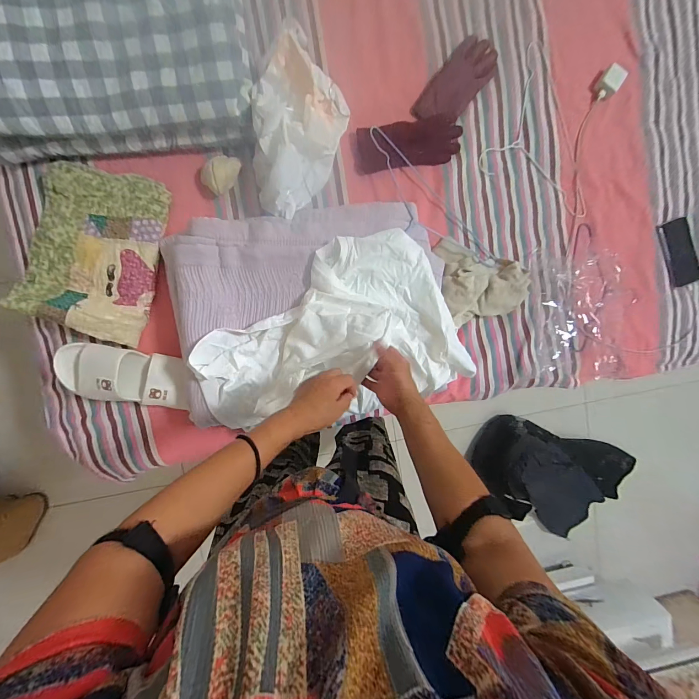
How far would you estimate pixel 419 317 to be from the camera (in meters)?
0.627

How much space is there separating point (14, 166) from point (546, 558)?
2175mm

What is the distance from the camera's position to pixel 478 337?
0.764m

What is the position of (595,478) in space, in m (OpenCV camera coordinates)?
(1.083, 0.568, 1.423)

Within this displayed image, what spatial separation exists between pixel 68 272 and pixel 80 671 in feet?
2.281

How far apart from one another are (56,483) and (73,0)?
5.023ft

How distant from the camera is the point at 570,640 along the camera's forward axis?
0.212m

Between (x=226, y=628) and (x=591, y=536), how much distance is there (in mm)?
1841

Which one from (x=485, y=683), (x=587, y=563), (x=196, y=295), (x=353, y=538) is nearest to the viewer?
(x=485, y=683)

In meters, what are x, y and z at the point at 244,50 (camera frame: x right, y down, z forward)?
(-0.190, -0.539, 0.583)

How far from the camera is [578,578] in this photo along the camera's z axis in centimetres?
140.4

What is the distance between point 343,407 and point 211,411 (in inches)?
11.49

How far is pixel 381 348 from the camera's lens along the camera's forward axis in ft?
1.674

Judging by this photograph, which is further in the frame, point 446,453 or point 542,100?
point 542,100

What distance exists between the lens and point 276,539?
26.6cm

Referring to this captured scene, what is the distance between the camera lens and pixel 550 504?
1392 mm

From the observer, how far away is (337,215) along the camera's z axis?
25.55 inches

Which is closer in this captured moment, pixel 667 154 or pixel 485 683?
pixel 485 683

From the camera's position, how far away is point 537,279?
2.529 feet

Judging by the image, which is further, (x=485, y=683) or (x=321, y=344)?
(x=321, y=344)

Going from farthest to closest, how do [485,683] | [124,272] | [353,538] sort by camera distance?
[124,272] → [353,538] → [485,683]

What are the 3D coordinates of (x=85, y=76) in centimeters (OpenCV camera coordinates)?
(-44.5, -46.1, 54.5)

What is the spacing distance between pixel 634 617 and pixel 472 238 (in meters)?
1.542
